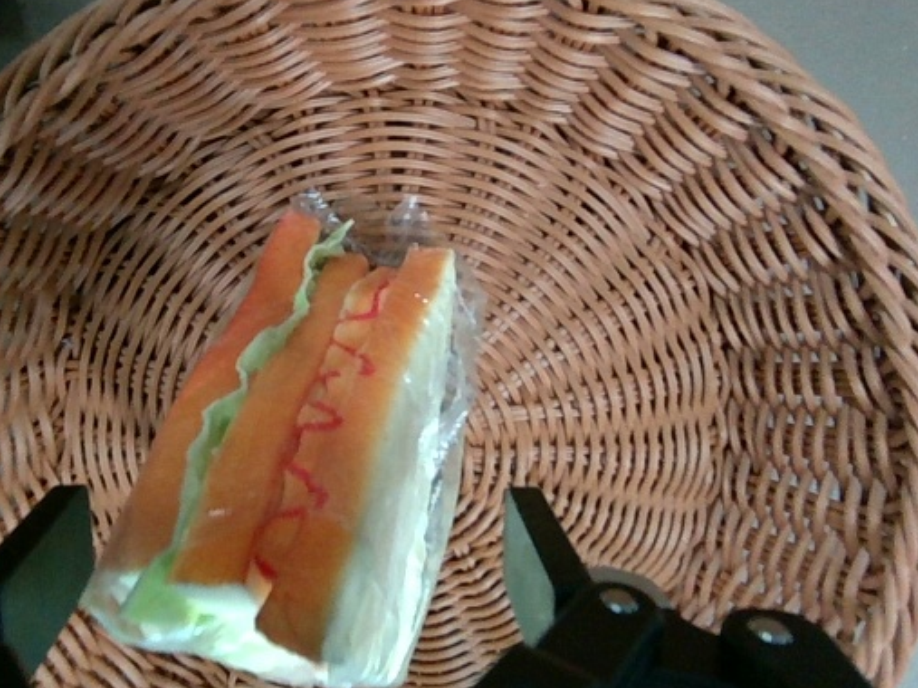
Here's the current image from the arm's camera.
### If the wrist turned the camera toward the round reddish-brown wicker basket at x=678, y=194, would it be turning left or right? Format: JSON
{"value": "right"}

### Turned upside down by a half turn, would the image show the round reddish-brown wicker basket at x=678, y=194 in its left half? Format: JSON
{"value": "yes"}

